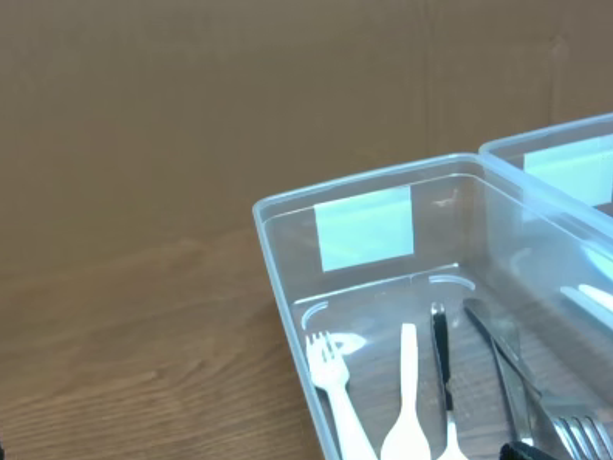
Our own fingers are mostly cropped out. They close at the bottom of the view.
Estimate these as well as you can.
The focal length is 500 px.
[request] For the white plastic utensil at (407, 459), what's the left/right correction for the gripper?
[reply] 8.7 centimetres right
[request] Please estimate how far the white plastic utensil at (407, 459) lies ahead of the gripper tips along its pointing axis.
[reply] 13.5 centimetres
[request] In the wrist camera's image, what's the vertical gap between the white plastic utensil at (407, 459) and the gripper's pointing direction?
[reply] 13.9 centimetres down
